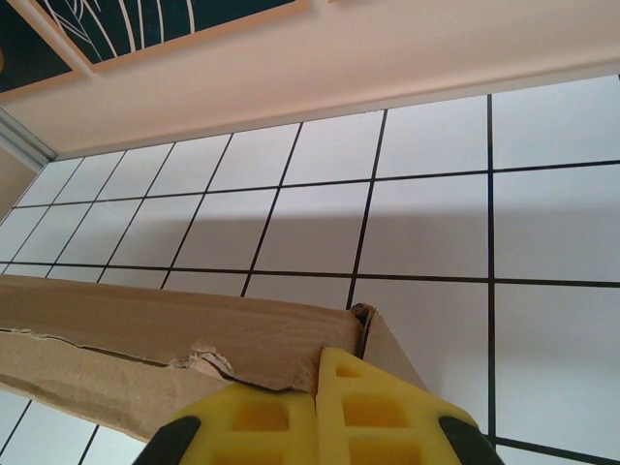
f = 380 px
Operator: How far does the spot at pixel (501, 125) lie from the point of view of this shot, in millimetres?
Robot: I'd estimate 335 mm.
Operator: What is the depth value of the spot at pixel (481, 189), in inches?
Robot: Around 12.1 in.
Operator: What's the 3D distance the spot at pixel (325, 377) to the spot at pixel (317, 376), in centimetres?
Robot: I get 0.2 cm.
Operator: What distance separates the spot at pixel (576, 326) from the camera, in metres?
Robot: Looks like 0.228 m.
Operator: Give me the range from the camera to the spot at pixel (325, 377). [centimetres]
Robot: Approximately 7.7 cm.
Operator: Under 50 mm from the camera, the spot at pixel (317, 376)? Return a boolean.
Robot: False
